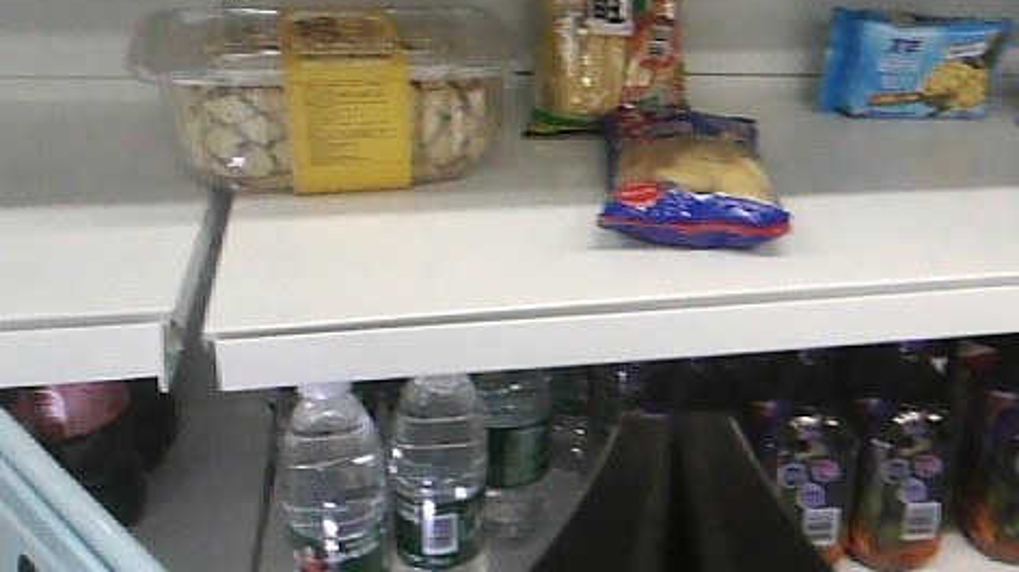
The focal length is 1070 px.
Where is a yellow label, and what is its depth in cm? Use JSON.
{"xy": [350, 93], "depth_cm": 65.2}
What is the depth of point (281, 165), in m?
0.674
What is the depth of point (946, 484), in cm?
81.5
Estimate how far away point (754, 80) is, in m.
0.941
